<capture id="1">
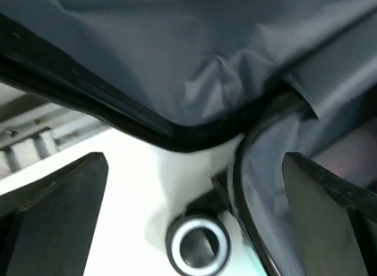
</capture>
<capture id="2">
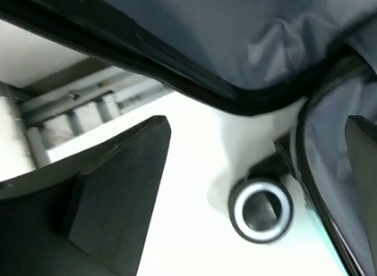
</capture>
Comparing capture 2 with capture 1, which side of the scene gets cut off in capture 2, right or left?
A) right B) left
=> A
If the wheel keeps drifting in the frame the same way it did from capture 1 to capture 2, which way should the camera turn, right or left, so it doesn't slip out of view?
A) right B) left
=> A
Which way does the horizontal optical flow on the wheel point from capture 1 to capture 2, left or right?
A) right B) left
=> A
